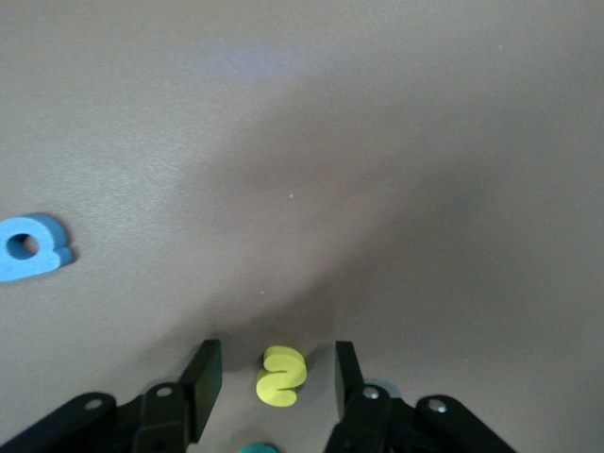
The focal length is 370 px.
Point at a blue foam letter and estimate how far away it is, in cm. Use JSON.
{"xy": [20, 263], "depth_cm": 14.0}
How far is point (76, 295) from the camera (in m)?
0.153
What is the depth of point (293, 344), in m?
0.166
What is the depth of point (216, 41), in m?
0.143
